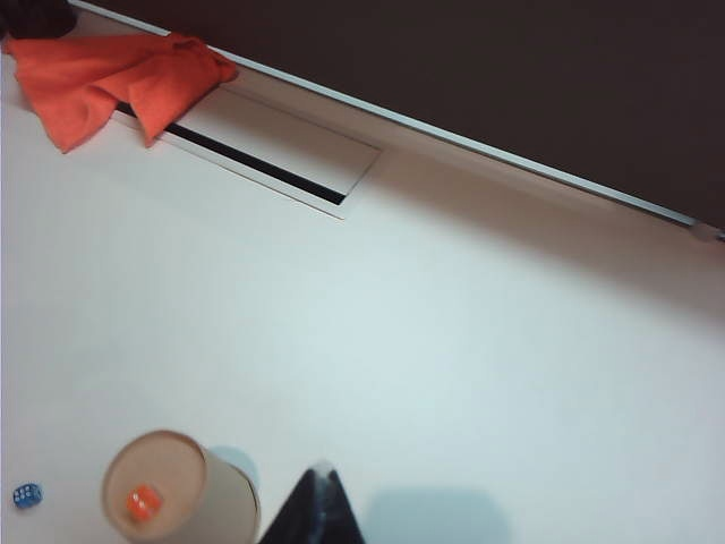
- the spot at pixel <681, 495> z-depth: 35.0 centimetres
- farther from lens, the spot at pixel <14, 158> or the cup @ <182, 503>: The spot at pixel <14, 158>
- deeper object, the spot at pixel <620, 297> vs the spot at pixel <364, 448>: The spot at pixel <620, 297>
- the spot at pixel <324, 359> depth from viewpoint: 40.6 centimetres
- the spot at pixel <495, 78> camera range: 45.6 centimetres
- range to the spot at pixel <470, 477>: 35.5 centimetres
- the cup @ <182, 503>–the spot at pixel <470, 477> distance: 19.1 centimetres
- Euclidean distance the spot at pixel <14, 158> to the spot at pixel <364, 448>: 47.1 centimetres
